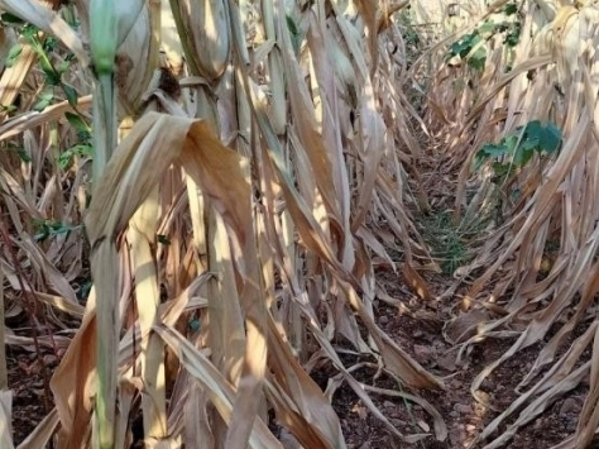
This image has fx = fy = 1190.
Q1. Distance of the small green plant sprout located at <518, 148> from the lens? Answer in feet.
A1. About 8.9ft.

